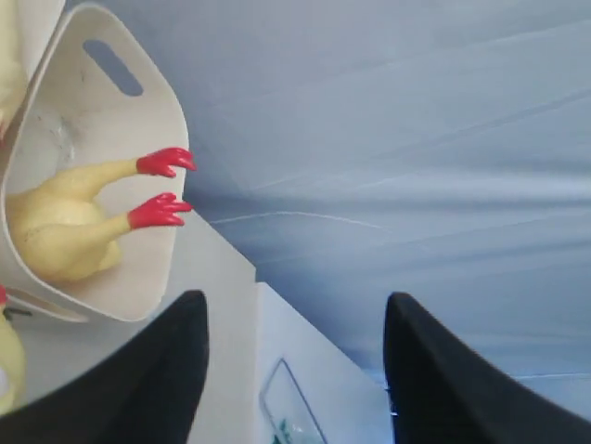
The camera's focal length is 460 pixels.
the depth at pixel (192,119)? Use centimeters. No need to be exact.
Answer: 75
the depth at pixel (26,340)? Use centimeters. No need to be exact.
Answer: 45
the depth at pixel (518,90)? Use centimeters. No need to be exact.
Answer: 68
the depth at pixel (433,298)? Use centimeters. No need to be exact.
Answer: 132
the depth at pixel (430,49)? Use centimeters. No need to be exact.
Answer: 62
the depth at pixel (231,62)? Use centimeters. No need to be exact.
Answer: 65
